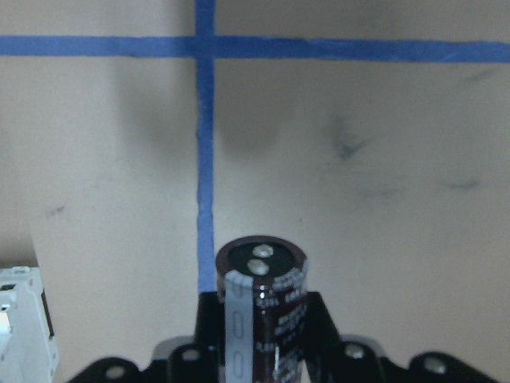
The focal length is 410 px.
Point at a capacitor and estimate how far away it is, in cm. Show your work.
Position in the image: (261, 268)
Edges: (224, 309), (305, 309)
Size in pixels = 305 - 224 = 81 px
Actual size ~ 2.7 cm
Distance from the camera = focal length * actual size / size in pixels = 410 * 2.7 / 81 = 13.7 cm
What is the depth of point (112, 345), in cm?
27.3
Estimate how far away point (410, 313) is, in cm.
27.3
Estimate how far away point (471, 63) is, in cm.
21.7
